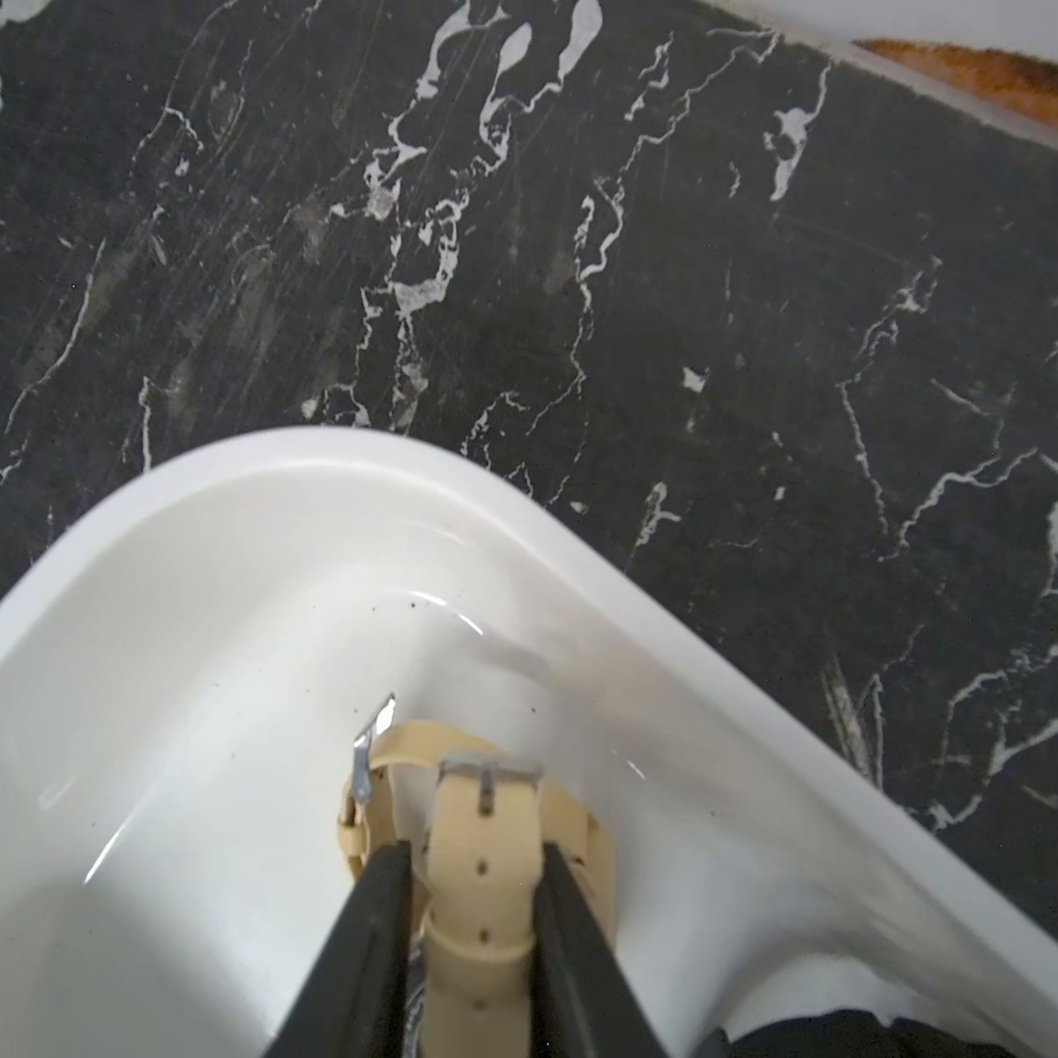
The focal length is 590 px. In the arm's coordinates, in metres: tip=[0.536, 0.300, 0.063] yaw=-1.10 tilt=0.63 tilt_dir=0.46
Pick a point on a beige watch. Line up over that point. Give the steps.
Beige watch: pixel (485, 779)
Going straight down, the gripper lands at: (477, 872)
Gap right in the picture ≈ 0.001 m
Gap up in the picture ≈ 0.017 m
Picture right, in the arm's axes = (cos(yaw), sin(yaw)) = (cos(-1.10), sin(-1.10)) = (0.454, -0.891)
Picture up, in the arm's axes = (-sin(yaw), cos(yaw)) = (0.891, 0.454)
Move = gap right · picture right + gap up · picture up = 0.001 · (0.454, -0.891) + 0.017 · (0.891, 0.454) = (0.016, 0.007) m
Target = tip + move = (0.536, 0.300) + (0.016, 0.007) = (0.552, 0.307) m
Distance to move = √(0.016² + 0.007²) = 0.017 m
Lined up to begin with (within 0.02 m)? 0.017 < 0.02, so yes
